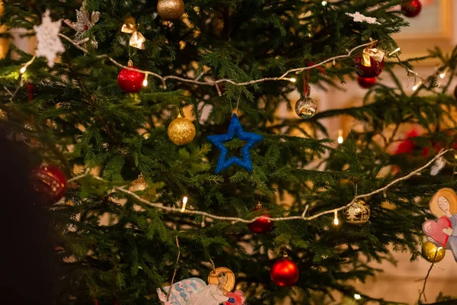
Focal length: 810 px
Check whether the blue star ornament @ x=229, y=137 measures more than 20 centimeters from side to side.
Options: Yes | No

No

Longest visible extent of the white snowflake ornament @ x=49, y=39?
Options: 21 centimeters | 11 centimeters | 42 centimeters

11 centimeters

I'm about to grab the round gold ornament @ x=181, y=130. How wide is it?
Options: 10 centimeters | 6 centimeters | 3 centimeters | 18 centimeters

6 centimeters

